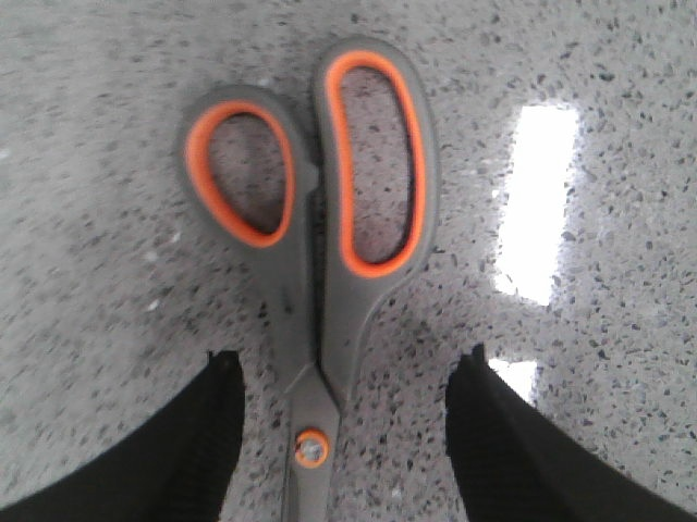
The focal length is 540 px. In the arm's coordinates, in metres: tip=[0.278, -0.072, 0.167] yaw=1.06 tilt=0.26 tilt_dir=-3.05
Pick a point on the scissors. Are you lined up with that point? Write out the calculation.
Scissors: at (327, 272)
Spot straight below the gripper: (366, 331)
Gap right in the image ≈ -0.013 m
Gap up in the image ≈ 0.017 m
Image right, in the arm's axes = (cos(yaw), sin(yaw)) = (cos(1.06), sin(1.06)) = (0.489, 0.872)
Image up, in the arm's axes = (-sin(yaw), cos(yaw)) = (-0.872, 0.489)
Move = gap right * image right + gap up * image up = -0.013 * (0.489, 0.872) + 0.017 * (-0.872, 0.489) = (-0.021, -0.003) m
New position = tip + move = (0.278, -0.072) + (-0.021, -0.003) = (0.257, -0.075) m
Length of the move = sqrt((-0.021)^2 + (-0.003)^2) = 0.021 m
Lined up (within 0.02 m)? 0.021 >= 0.02, so no
